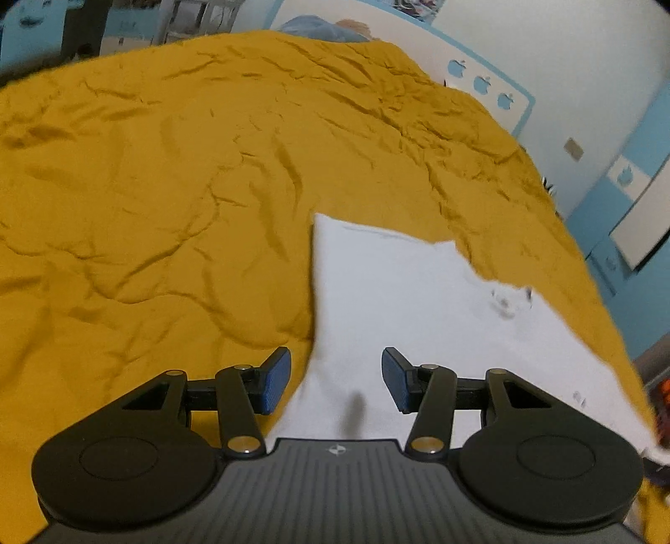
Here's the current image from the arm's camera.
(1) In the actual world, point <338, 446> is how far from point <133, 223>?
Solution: 10.1 inches.
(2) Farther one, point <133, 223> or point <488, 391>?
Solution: Point <133, 223>.
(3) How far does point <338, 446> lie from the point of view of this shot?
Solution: 2.4 inches.
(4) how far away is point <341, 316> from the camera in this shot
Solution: 9.6 inches.
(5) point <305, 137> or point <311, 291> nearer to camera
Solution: Point <311, 291>.
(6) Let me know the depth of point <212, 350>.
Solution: 7.4 inches.
